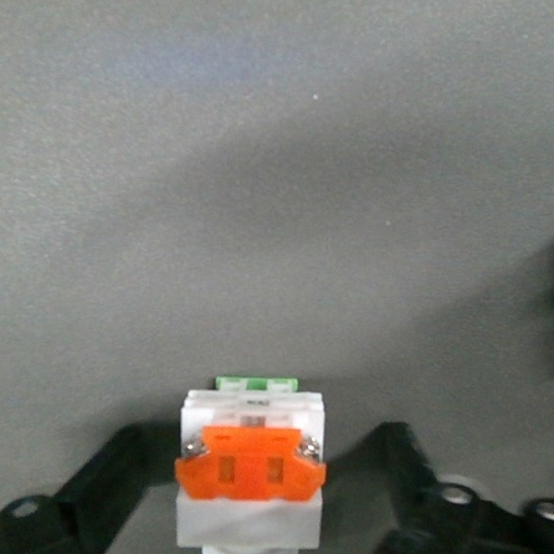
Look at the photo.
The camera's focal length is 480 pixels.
Q1. Along whichever side is longest, how long is the orange block at pixel (250, 463) (meters)? Digits only.
A1. 0.037

Q2. In the real world, how wide is the orange block at pixel (250, 463) (meters)? Digits only.
A2. 0.018

